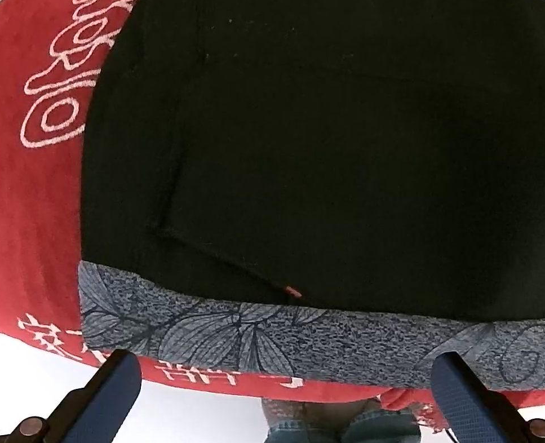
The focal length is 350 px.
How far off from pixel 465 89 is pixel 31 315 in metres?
0.350

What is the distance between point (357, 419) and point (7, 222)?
1.891 ft

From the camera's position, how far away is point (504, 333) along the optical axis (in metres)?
0.165

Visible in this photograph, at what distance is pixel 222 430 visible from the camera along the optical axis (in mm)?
636

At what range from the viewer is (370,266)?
0.173 meters

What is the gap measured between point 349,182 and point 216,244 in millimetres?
75

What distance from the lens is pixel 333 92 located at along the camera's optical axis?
18.0 cm

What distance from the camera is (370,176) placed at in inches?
6.82

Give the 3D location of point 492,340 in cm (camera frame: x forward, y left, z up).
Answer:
(16.7, -12.9, -6.7)

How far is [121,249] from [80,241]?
35 mm

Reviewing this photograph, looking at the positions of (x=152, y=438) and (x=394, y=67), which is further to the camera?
(x=152, y=438)

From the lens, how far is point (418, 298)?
170 millimetres

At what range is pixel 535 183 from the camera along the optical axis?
6.36 inches

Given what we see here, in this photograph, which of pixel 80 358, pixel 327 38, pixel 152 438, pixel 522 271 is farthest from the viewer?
pixel 152 438

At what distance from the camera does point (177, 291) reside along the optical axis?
183 mm

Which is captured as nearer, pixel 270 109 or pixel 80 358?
pixel 270 109

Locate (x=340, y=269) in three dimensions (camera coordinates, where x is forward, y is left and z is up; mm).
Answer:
(175, -35, -24)

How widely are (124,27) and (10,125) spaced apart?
12.0 centimetres

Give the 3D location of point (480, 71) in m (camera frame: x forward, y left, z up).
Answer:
(0.180, -0.131, 0.099)

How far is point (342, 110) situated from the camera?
178mm

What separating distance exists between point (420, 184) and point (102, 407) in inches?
6.69

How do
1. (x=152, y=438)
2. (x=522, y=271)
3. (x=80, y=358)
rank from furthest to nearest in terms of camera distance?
(x=152, y=438), (x=80, y=358), (x=522, y=271)

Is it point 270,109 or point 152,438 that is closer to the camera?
point 270,109
